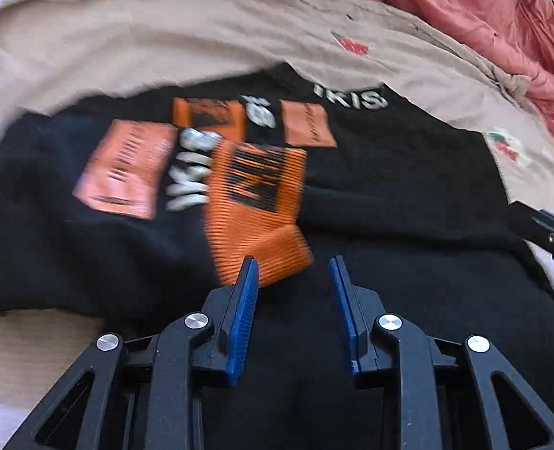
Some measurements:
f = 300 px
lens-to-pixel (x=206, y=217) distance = 149 mm
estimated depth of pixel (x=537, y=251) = 249 mm
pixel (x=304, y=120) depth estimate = 232 mm
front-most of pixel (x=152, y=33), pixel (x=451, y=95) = pixel (x=152, y=33)
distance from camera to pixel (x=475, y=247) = 223 mm
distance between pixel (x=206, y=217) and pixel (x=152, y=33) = 246 mm
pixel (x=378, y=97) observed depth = 289 mm
